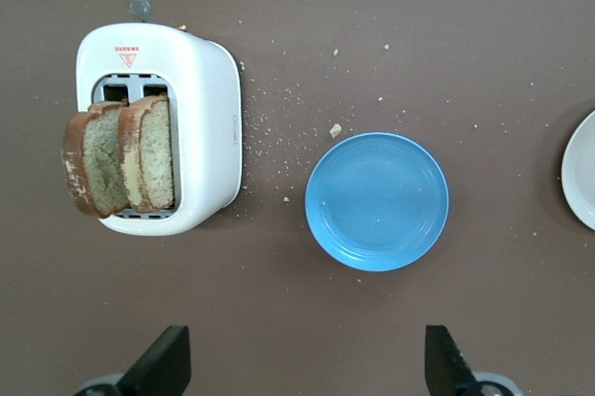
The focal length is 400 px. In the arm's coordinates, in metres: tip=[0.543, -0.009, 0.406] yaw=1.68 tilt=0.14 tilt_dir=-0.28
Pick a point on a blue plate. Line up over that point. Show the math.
Blue plate: at (377, 199)
Going straight down, the gripper lands at: (341, 166)
Offset right in the image: about 0.051 m
Offset up in the image: about -0.050 m
Image right, in the arm's axes = (cos(yaw), sin(yaw)) = (cos(1.68), sin(1.68)) = (-0.109, 0.994)
Image up, in the arm's axes = (-sin(yaw), cos(yaw)) = (-0.994, -0.109)
Move = offset right * image right + offset up * image up = 0.051 * (-0.109, 0.994) + (-0.050) * (-0.994, -0.109) = (0.044, 0.056) m
Goal = tip + move = (0.543, -0.009) + (0.044, 0.056) = (0.587, 0.047) m
Length of the move = sqrt(0.044^2 + 0.056^2) = 0.071 m
Lined up already (within 0.02 m)? 0.071 >= 0.02, so no
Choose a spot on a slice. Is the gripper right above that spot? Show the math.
Slice: at (146, 152)
Going straight down, the gripper lands at: (341, 166)
Offset right in the image: about -0.169 m
Offset up in the image: about 0.050 m
Image right, in the arm's axes = (cos(yaw), sin(yaw)) = (cos(1.68), sin(1.68)) = (-0.109, 0.994)
Image up, in the arm's axes = (-sin(yaw), cos(yaw)) = (-0.994, -0.109)
Move = offset right * image right + offset up * image up = -0.169 * (-0.109, 0.994) + 0.050 * (-0.994, -0.109) = (-0.031, -0.173) m
Goal = tip + move = (0.543, -0.009) + (-0.031, -0.173) = (0.512, -0.182) m
Length of the move = sqrt((-0.031)^2 + (-0.173)^2) = 0.176 m
Lined up (within 0.02 m)? 0.176 >= 0.02, so no
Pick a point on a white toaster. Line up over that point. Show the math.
White toaster: at (134, 60)
Going straight down, the gripper lands at: (341, 166)
Offset right in the image: about -0.198 m
Offset up in the image: about 0.134 m
Image right, in the arm's axes = (cos(yaw), sin(yaw)) = (cos(1.68), sin(1.68)) = (-0.109, 0.994)
Image up, in the arm's axes = (-sin(yaw), cos(yaw)) = (-0.994, -0.109)
Move = offset right * image right + offset up * image up = -0.198 * (-0.109, 0.994) + 0.134 * (-0.994, -0.109) = (-0.112, -0.211) m
Goal = tip + move = (0.543, -0.009) + (-0.112, -0.211) = (0.431, -0.220) m
Length of the move = sqrt((-0.112)^2 + (-0.211)^2) = 0.239 m
Lined up already (within 0.02 m)? 0.239 >= 0.02, so no
